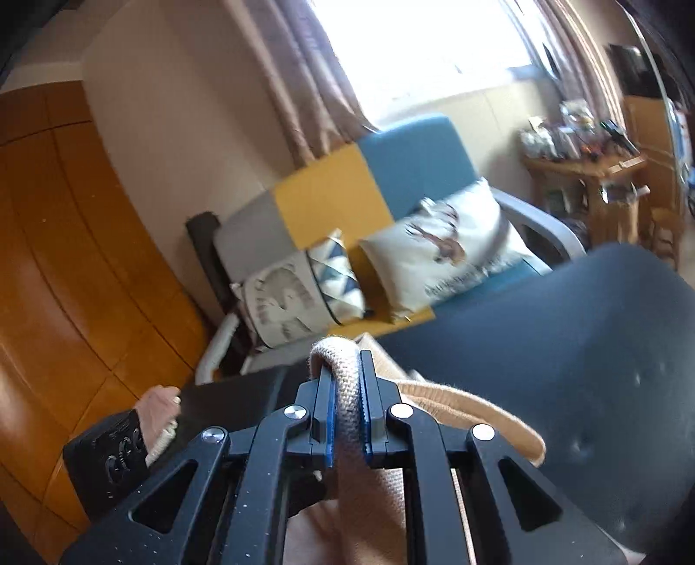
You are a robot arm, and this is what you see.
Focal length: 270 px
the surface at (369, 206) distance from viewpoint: 931 millimetres
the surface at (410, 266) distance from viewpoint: 811 millimetres
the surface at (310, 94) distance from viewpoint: 843 millimetres
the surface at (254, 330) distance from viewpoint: 1025 millimetres
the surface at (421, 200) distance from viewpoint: 902 millimetres
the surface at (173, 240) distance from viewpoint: 1374 millimetres
